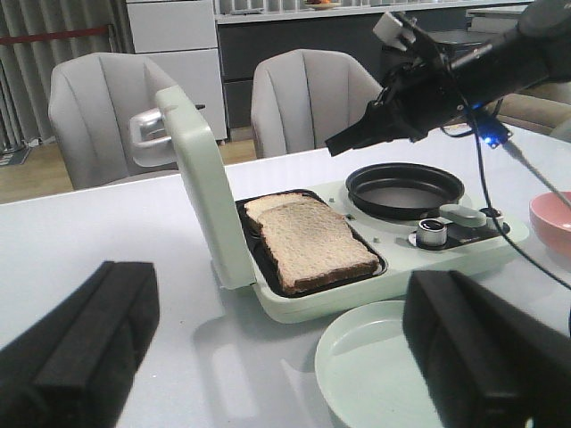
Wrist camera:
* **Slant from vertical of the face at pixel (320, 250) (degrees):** 82
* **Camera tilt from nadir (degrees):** 62
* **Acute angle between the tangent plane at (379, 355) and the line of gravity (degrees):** 89
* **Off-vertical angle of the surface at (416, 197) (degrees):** 86
